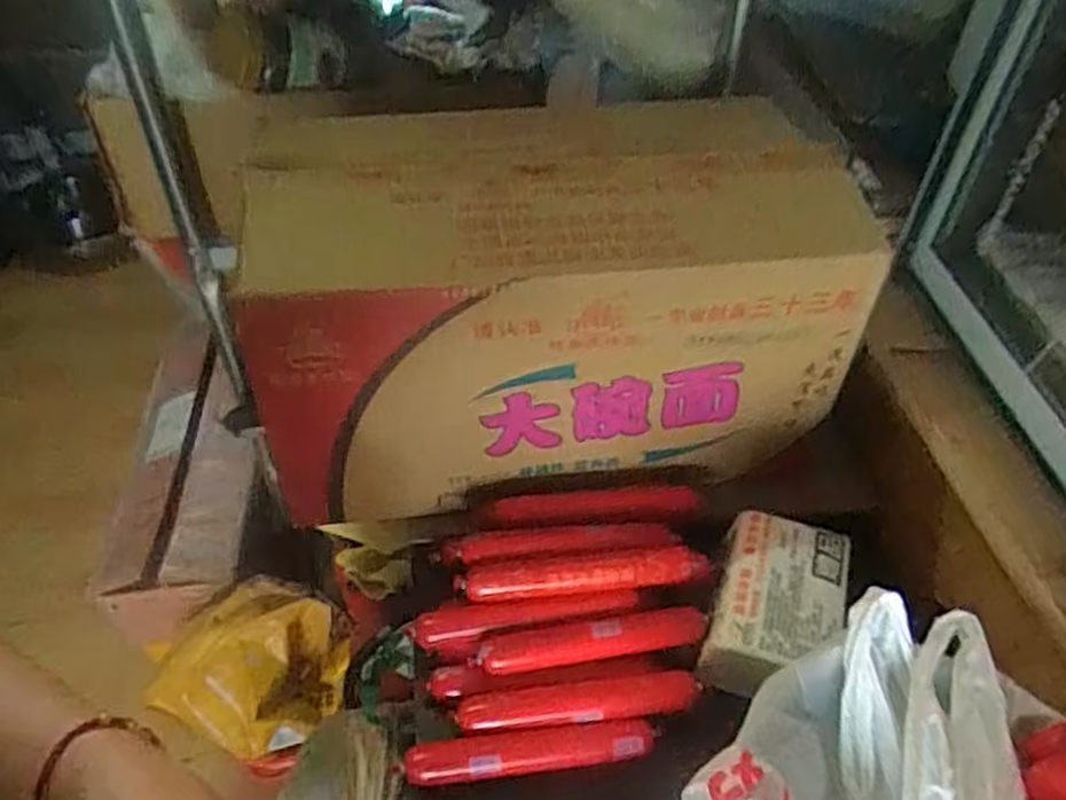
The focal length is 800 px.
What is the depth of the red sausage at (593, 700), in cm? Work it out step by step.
Opposite edges: (454, 714), (701, 688)
Real size: about 17.1 cm
Size in pixels = sqrt((701 - 454)^2 + (714 - 688)^2) = 248 px
Depth = focal length * real size / size in pixels = 800 * 17.1 / 248 = 55.2 cm
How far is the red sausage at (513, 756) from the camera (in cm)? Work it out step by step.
Opposite edges: (403, 768), (653, 736)
Real size: about 17.0 cm
Size in pixels = sqrt((653 - 403)^2 + (768 - 736)^2) = 252 px
Depth = focal length * real size / size in pixels = 800 * 17.0 / 252 = 54.0 cm
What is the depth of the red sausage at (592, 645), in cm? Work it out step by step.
Opposite edges: (477, 660), (707, 621)
Real size: about 16.5 cm
Size in pixels = sqrt((707 - 477)^2 + (660 - 621)^2) = 233 px
Depth = focal length * real size / size in pixels = 800 * 16.5 / 233 = 56.7 cm
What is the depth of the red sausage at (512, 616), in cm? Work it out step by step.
Opposite edges: (413, 638), (636, 591)
Real size: about 16.4 cm
Size in pixels = sqrt((636 - 413)^2 + (638 - 591)^2) = 228 px
Depth = focal length * real size / size in pixels = 800 * 16.4 / 228 = 57.5 cm
